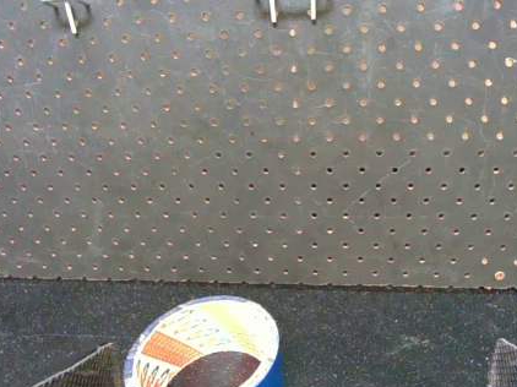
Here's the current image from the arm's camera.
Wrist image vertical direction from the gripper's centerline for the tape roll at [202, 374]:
Down.
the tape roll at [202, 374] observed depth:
11.2 inches.
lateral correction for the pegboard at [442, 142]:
Right: 3.9 inches.
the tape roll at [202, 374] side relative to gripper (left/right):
Left.
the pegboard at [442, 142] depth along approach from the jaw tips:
8.9 inches.
